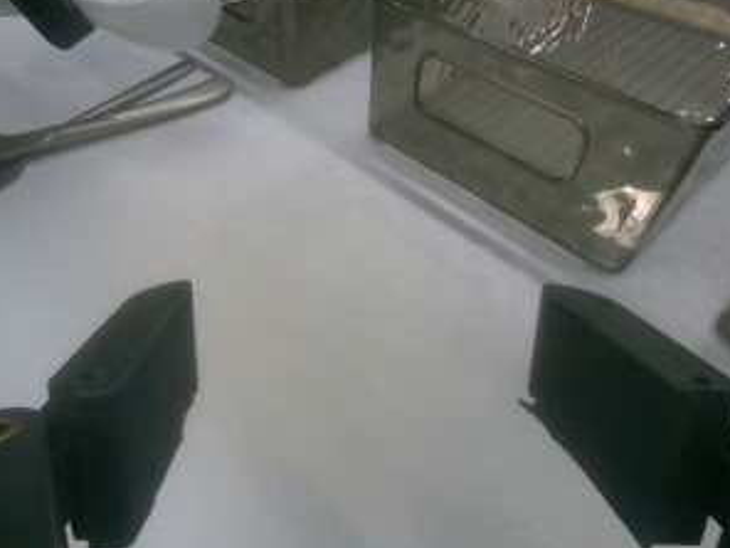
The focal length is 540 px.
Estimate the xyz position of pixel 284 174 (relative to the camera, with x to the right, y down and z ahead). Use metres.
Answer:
(-0.042, -0.052, 0.279)

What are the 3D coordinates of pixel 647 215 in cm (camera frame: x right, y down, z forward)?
(10.9, -2.3, 22.0)

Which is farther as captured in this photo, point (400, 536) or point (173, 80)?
point (173, 80)

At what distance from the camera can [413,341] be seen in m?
0.216

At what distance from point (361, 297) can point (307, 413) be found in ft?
0.189

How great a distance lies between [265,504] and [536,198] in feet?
0.557

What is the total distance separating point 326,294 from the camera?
229 millimetres

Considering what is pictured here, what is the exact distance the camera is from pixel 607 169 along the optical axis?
214 mm

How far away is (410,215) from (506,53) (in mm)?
82

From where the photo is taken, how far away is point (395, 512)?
174mm

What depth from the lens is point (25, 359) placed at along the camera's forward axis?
0.659ft

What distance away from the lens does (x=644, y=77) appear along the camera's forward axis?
35.0 centimetres

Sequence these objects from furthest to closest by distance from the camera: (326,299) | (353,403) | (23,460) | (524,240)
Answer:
(524,240) → (326,299) → (353,403) → (23,460)

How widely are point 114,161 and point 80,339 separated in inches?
4.56

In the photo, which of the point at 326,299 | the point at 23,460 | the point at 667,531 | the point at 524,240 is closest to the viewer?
the point at 23,460

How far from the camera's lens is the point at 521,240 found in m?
0.255

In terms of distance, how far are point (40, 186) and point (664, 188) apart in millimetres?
286

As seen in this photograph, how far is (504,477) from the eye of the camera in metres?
0.183

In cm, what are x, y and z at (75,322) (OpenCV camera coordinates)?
(-12.1, 2.0, 21.3)

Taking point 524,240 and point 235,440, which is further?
point 524,240

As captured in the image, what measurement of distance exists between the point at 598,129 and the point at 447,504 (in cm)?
14.4

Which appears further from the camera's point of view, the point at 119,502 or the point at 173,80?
the point at 173,80

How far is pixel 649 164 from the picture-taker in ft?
0.666
